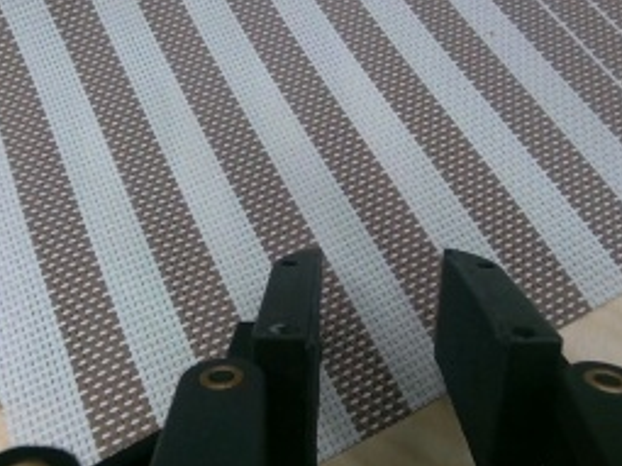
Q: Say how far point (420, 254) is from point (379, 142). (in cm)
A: Just about 3.2 cm.
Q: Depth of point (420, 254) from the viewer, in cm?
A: I'd say 12.2 cm.
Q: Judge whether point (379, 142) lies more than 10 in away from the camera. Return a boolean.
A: False
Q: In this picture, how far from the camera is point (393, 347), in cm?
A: The depth is 11.3 cm.
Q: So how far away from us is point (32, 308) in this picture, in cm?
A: The depth is 11.9 cm.
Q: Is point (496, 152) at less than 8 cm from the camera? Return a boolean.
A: False
